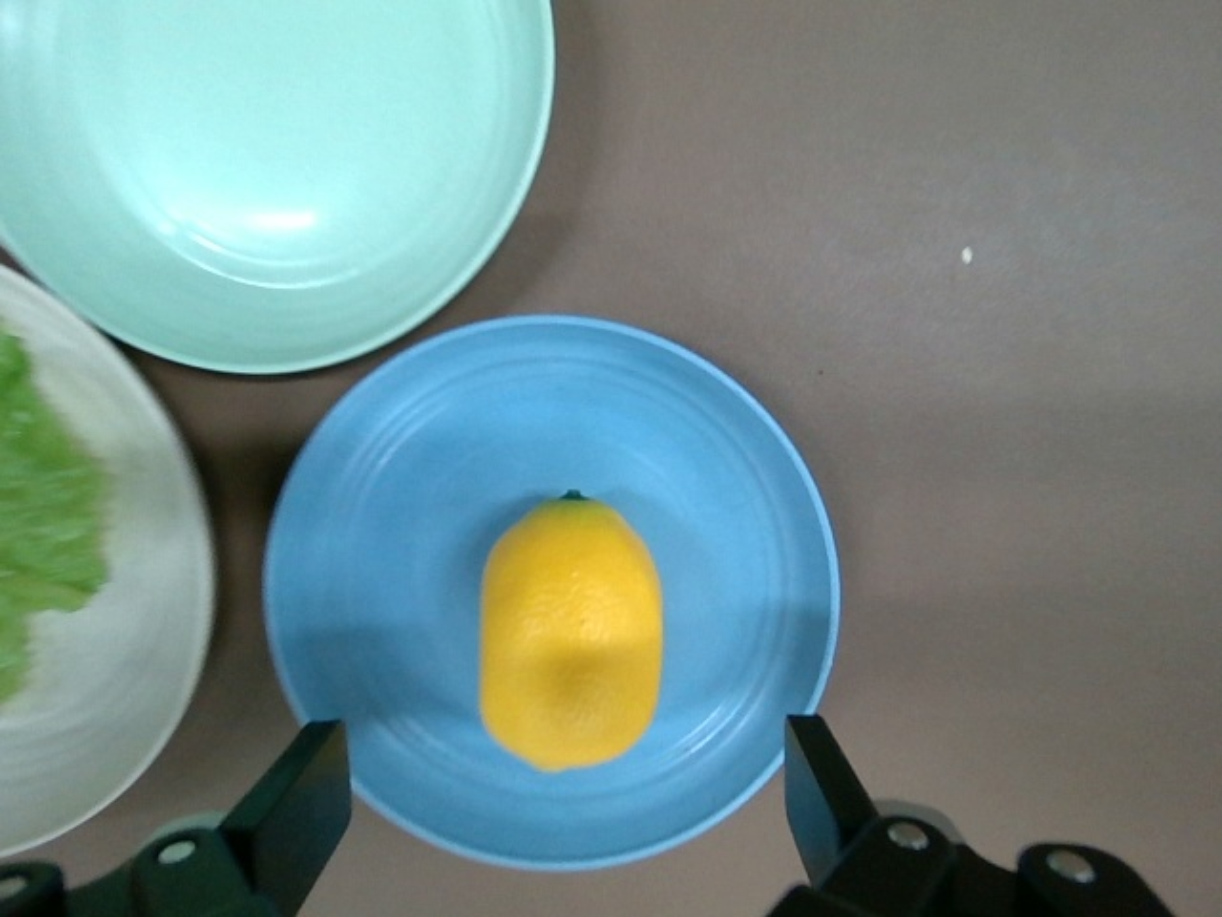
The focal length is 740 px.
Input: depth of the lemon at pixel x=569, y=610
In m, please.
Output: 0.22
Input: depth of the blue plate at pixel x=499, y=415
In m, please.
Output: 0.26
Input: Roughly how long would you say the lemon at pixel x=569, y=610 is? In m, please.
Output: 0.09
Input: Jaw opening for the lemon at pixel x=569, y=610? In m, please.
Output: 0.06
